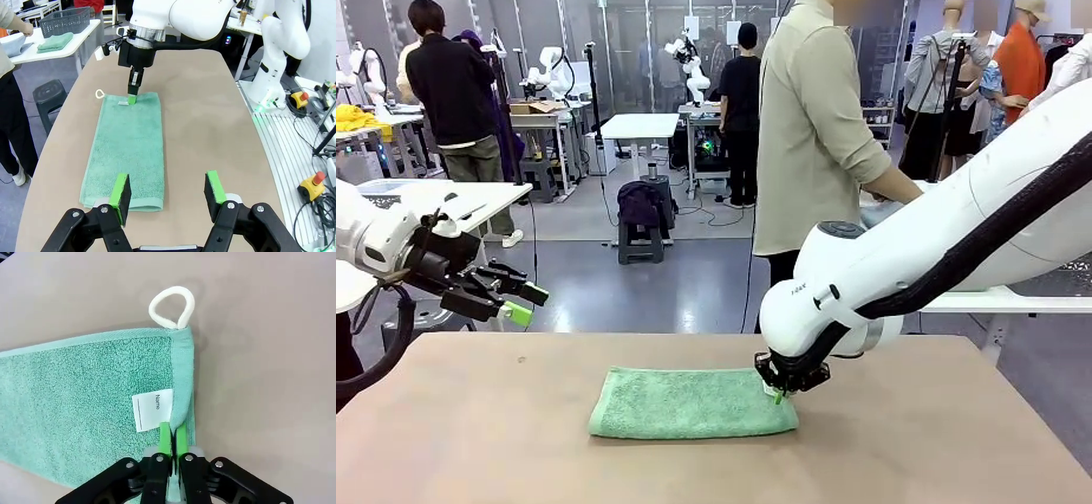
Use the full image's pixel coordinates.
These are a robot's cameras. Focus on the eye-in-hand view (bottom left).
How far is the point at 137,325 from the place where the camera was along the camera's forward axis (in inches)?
5.78

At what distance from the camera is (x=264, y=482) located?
77mm

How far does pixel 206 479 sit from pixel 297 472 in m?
0.14

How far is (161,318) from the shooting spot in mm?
135

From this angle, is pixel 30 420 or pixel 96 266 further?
pixel 30 420

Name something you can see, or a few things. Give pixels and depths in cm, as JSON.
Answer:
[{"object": "white name label", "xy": [152, 409], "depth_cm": 14.0}]

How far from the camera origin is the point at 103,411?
15.4cm

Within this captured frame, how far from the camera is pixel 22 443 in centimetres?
20.2

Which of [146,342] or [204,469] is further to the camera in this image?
[146,342]

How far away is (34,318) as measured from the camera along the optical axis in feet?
0.53

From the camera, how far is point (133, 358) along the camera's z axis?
5.48 inches

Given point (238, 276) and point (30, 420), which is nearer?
point (238, 276)

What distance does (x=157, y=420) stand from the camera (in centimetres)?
14.2

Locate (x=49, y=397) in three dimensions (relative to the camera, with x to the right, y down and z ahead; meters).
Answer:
(-0.126, 0.017, 0.172)

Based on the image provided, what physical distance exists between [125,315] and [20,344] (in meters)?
0.14

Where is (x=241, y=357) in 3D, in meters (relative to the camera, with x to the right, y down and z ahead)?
(0.056, -0.019, 0.139)

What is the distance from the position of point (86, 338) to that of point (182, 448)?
0.12m

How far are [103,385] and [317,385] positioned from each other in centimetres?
18.6
